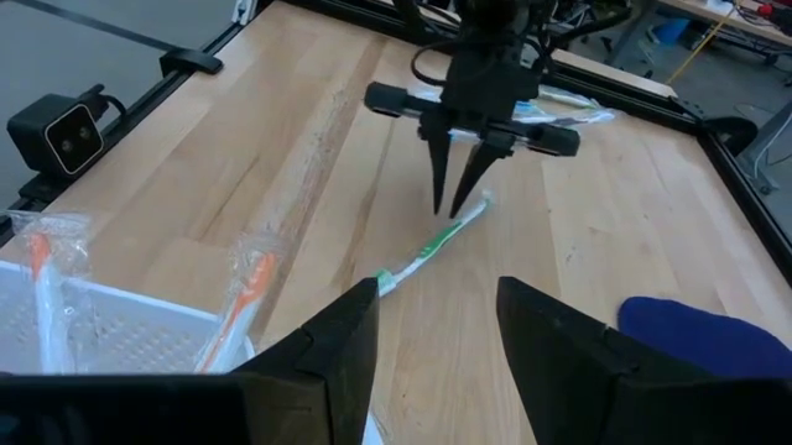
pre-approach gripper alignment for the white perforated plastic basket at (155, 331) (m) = left 0.129, down 0.061
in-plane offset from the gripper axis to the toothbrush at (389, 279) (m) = left 0.018, down 0.102
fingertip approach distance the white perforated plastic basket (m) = 0.066
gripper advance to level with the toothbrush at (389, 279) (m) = 0.194
